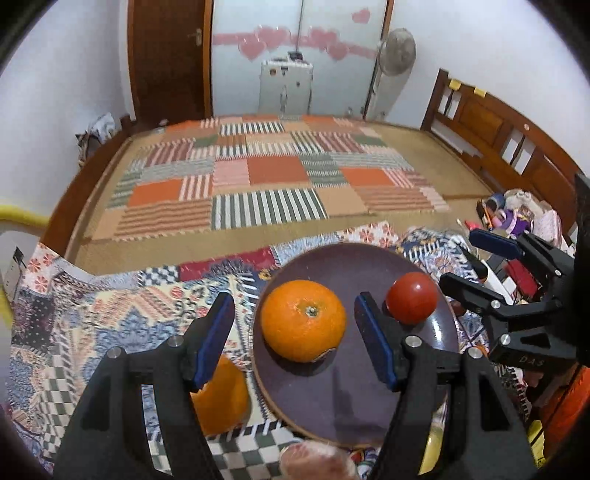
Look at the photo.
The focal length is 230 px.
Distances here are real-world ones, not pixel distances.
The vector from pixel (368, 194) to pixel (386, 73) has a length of 1.332 m.
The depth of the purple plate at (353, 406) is 0.138 m.
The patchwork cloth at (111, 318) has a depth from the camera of 0.171 m.
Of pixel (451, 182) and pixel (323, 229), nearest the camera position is pixel (323, 229).
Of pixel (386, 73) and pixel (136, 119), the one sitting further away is pixel (136, 119).
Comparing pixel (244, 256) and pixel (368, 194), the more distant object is pixel (368, 194).
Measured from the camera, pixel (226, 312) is 0.094 m away.
